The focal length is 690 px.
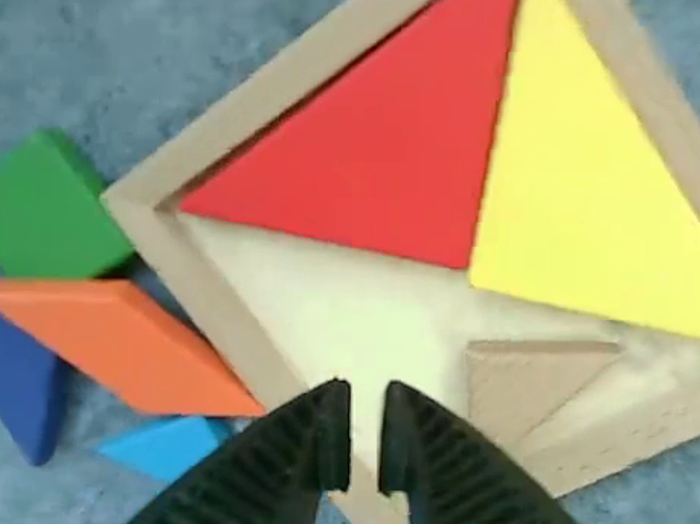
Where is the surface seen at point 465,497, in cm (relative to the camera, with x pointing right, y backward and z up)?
(1.6, -9.6, -3.3)

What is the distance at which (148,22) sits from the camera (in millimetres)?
159

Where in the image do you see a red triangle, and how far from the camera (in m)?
(377, 157), 0.147 m

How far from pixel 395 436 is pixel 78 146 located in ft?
0.359

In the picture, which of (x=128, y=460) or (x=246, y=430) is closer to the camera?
(x=246, y=430)

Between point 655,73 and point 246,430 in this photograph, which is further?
point 655,73

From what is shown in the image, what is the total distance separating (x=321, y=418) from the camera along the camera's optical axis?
11.3cm

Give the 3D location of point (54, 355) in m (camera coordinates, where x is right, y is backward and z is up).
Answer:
(-0.076, -0.183, -0.024)

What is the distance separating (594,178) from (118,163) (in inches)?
4.38

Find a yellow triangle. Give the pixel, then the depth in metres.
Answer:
(590, 210), 0.139 metres

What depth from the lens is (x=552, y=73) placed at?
133 millimetres

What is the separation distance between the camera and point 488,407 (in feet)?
0.521

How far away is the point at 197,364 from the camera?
17.2 cm

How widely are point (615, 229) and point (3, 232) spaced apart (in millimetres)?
143

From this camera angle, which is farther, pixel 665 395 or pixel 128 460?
pixel 128 460

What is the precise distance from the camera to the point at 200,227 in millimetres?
168

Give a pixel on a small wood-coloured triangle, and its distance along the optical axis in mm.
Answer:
(529,380), 154 mm

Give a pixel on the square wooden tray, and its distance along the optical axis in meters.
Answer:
[263, 348], 0.170 meters

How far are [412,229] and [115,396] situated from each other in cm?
9.9

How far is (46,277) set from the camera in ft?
0.573

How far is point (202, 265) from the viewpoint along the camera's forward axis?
16.7 centimetres
